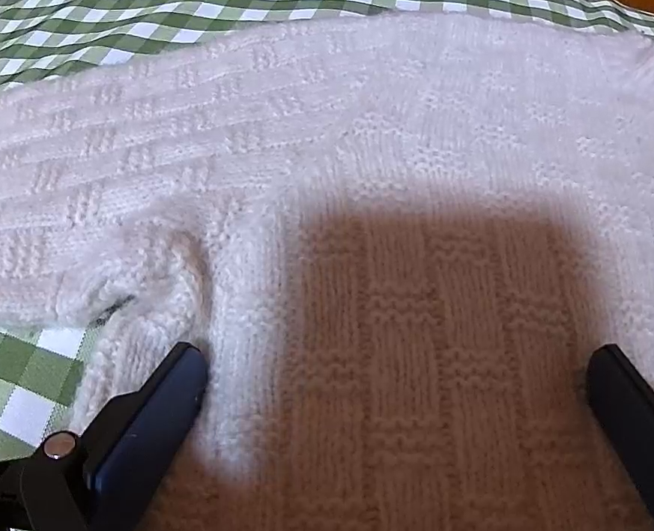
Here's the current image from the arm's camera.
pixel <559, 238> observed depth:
0.127m
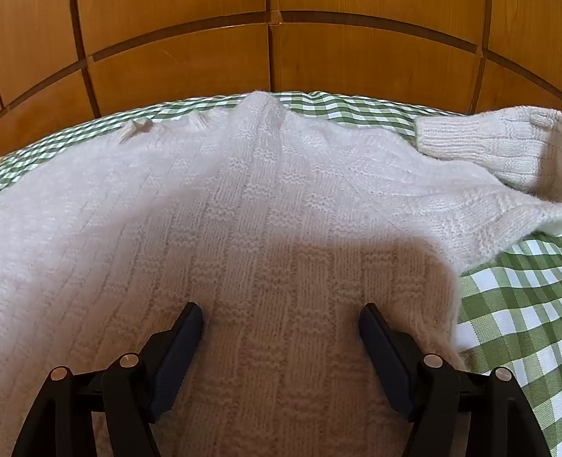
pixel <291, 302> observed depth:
0.115m
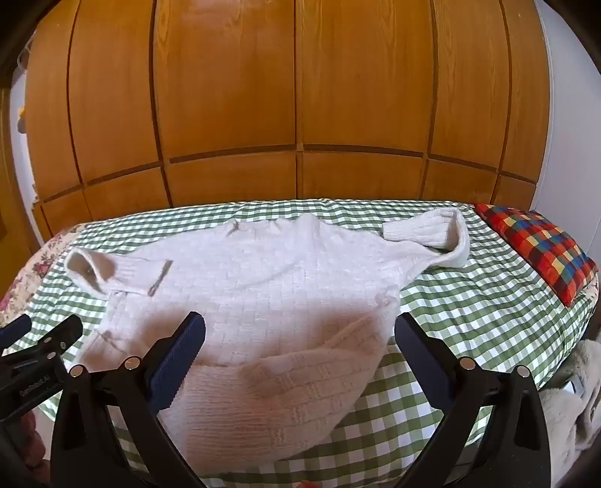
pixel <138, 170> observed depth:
0.552m
